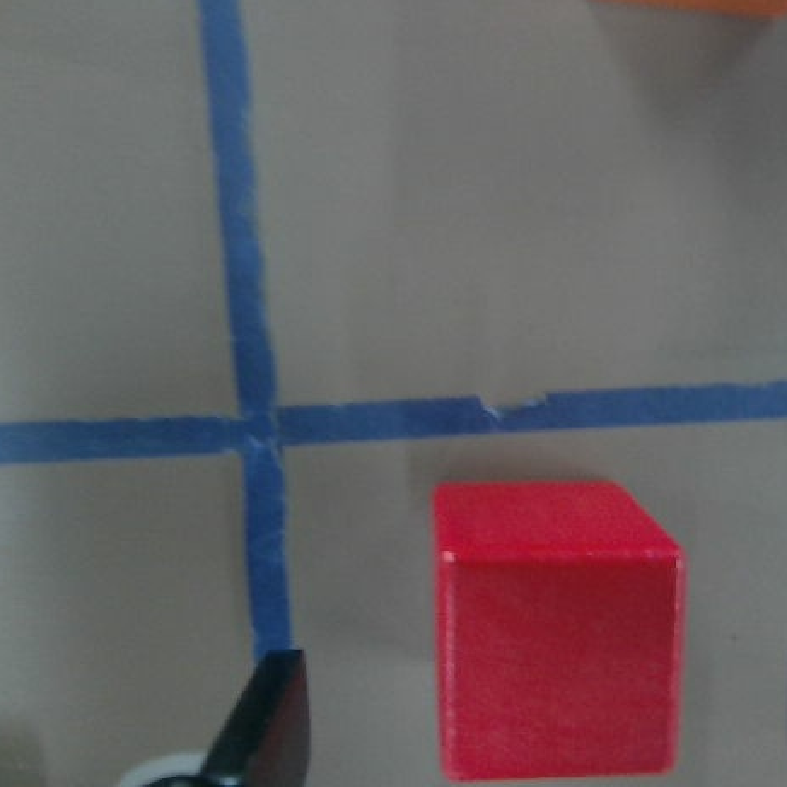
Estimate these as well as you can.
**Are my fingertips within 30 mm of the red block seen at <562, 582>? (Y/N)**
Y.

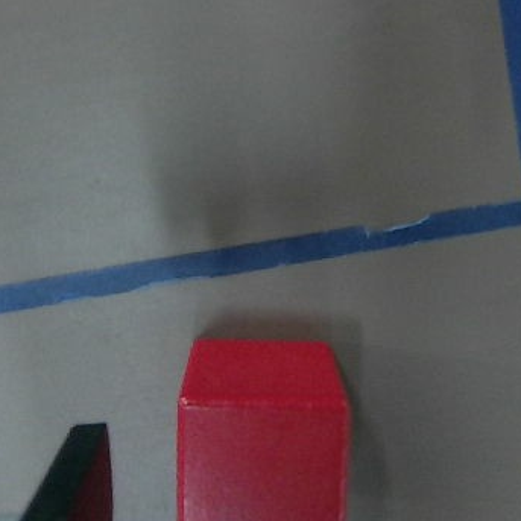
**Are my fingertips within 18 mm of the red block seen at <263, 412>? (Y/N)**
N.

